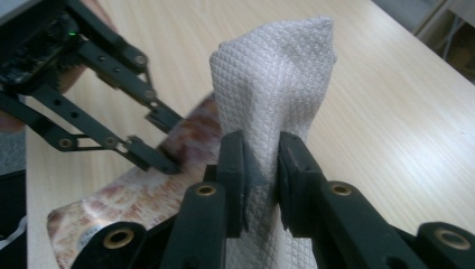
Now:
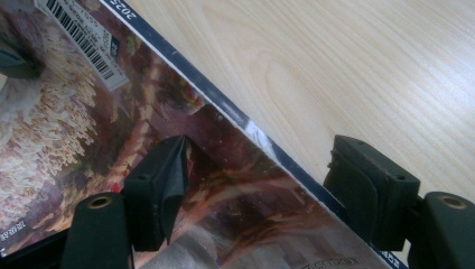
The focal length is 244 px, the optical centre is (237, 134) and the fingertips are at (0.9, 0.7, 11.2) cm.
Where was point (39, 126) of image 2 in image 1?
[159, 199]
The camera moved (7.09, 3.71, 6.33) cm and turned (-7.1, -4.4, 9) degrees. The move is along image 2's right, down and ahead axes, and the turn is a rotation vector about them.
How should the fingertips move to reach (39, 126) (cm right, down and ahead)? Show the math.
Match in image 1: (159, 199)
Lens distortion: small
With the camera's turn undone = (159, 199) rotated by (7.1, 4.4, -9) degrees = (189, 176)
Shift in x = 189 - 39 = 150 px
Pixels from centre = 189 - 237 = -48 px
Depth = (focal length × move right - pixels from centre × move ahead) / shift = (244 × 7.09 - (-48) × 6.33) / 150 = (1729.96 - (-303.84)) / 150 = 2033.8 / 150 = 13.6 cm
Right of the camera = (x - centre x) × depth / focal length = (39 - 237) × 13.6 / 244 = -11.0 cm
Down from the camera = (y - centre y) × depth / focal length = (126 - 134) × 13.6 / 244 = -0.4 cm
From the fingertips = (right, down, depth) - fingertips = (-11.0, -0.4, 13.6) - (0.9, 0.7, 11.2) = (-11.9, -1.1, 2.4) cm
Between the fingers? no
